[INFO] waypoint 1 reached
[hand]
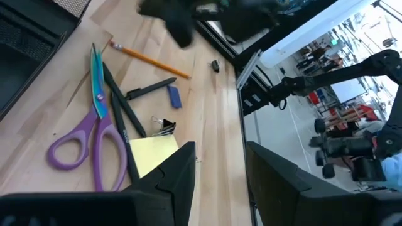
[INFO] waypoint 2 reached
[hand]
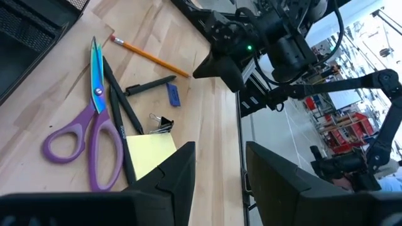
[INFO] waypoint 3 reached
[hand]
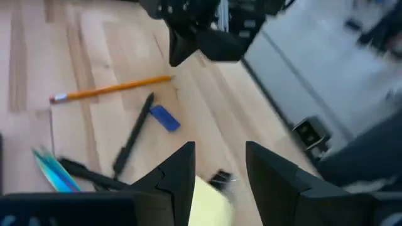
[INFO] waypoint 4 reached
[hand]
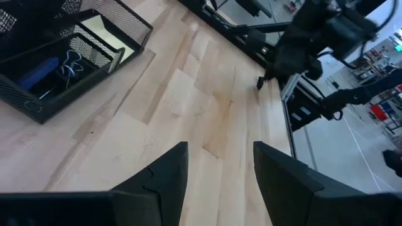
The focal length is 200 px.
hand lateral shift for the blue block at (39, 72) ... 18.9 cm left.
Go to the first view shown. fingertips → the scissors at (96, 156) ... 18.1 cm.
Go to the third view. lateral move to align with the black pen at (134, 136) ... 10.4 cm left.
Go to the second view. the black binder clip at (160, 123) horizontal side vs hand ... Left.
